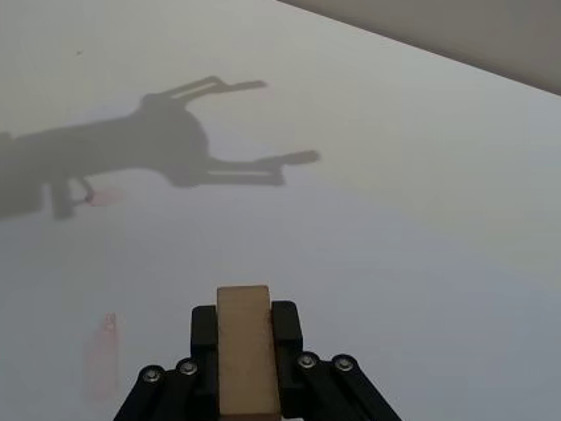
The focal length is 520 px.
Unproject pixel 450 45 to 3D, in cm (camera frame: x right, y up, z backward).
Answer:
(12.9, 12.6, -40.5)

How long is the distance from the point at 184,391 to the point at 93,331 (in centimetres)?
7.9

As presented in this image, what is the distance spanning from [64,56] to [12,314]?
0.774 feet

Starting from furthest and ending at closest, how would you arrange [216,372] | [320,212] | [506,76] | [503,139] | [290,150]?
1. [506,76]
2. [503,139]
3. [290,150]
4. [320,212]
5. [216,372]

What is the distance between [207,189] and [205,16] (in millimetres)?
233

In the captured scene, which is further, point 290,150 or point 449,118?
point 449,118

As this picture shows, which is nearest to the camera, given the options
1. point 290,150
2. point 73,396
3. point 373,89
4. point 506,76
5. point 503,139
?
point 73,396

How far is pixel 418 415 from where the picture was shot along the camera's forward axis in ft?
0.616

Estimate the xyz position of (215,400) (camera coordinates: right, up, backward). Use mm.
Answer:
(-18, -51, -140)

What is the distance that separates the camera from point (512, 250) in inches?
10.10

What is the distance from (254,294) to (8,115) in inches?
8.97

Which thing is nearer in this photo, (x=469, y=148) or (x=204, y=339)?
(x=204, y=339)

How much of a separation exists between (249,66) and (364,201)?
157 mm

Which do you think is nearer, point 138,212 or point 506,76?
point 138,212

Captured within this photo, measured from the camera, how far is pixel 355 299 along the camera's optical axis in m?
0.223

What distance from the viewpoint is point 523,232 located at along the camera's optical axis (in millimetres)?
267

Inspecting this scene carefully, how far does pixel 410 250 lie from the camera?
249 millimetres

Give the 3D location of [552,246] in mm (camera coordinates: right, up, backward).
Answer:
(129, -17, -261)

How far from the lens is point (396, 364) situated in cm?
20.2

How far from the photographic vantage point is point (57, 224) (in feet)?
0.788

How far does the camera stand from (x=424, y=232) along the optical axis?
25.9 cm

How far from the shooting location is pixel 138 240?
0.237 metres

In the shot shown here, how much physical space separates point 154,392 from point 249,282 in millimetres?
93
